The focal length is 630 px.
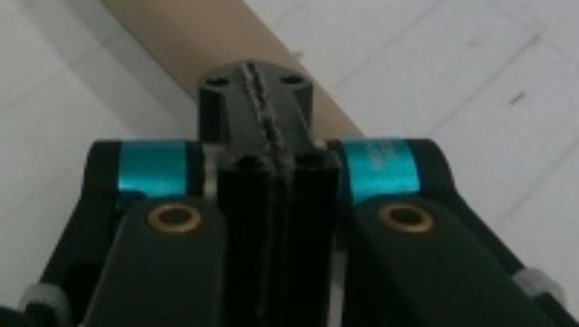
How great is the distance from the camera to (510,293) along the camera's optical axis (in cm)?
6.1

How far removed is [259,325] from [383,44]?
7.6cm

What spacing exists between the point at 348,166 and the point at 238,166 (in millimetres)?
14

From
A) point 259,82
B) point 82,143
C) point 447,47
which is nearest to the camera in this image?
point 259,82

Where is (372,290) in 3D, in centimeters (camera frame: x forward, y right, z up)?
(6.6, 0.8, -1.2)

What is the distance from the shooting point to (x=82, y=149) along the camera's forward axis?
0.381ft

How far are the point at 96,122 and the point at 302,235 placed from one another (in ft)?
0.20

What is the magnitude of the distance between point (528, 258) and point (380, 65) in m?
0.04

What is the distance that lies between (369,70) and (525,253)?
0.04 m

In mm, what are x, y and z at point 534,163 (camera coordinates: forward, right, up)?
(128, 45, 1)

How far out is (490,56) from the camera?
13.8 cm

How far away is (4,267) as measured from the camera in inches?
4.13

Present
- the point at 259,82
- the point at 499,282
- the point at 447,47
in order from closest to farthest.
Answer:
the point at 499,282 → the point at 259,82 → the point at 447,47

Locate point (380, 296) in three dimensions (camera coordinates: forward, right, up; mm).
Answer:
(64, 8, -13)

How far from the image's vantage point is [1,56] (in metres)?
0.12

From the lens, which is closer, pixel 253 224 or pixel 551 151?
pixel 253 224

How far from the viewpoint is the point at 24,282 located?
104 millimetres

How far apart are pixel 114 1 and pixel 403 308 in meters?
0.08

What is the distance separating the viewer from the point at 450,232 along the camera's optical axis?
6.8 centimetres

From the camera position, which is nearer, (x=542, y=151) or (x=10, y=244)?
(x=10, y=244)

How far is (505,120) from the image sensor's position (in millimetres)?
131

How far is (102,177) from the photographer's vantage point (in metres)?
0.07

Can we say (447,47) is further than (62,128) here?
Yes
